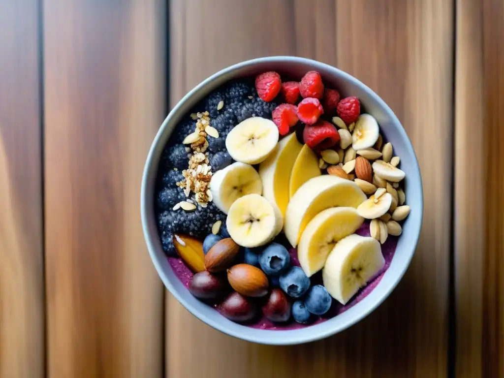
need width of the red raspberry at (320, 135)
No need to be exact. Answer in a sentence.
To grasp the red raspberry at (320, 135), the gripper must open about 0.02 meters.
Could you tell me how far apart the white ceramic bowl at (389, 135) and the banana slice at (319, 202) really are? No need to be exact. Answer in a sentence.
The Euclidean distance from the white ceramic bowl at (389, 135) to the banana slice at (319, 202) measures 0.05 meters.
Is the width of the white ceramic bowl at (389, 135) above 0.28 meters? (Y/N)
N
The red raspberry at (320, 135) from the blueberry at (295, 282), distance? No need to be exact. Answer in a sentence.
In the real scene, the red raspberry at (320, 135) and the blueberry at (295, 282) are separated by 0.08 meters, point to point.
